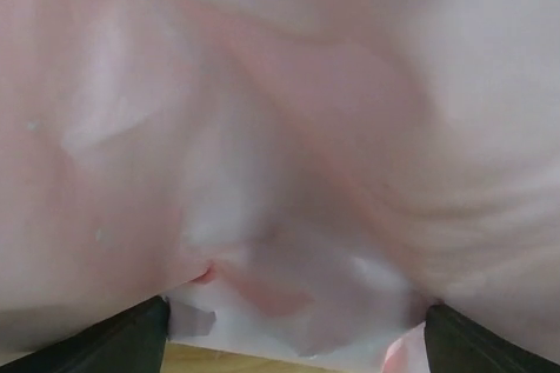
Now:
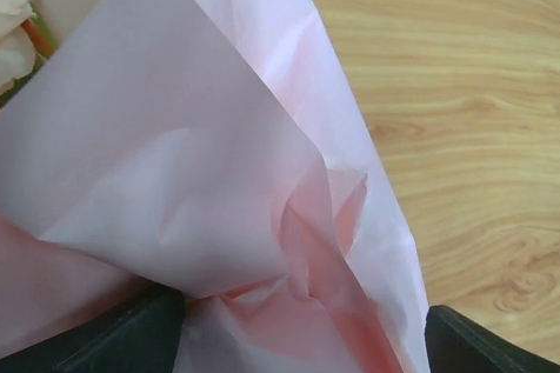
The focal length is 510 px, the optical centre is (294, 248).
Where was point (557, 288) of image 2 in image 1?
out of view
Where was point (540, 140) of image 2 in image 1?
out of view
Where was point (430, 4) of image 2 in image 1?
out of view
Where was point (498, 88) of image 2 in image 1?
out of view
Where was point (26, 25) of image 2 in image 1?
out of view
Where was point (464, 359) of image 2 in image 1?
on the gripper
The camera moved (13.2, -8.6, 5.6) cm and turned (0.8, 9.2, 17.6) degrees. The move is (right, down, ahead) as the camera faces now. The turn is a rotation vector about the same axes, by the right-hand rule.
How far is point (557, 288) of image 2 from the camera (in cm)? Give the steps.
Match in image 1: out of view, so can't triangulate
Depth: about 26.2 cm
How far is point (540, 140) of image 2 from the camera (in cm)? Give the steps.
Match in image 1: out of view, so can't triangulate
Depth: about 26.1 cm
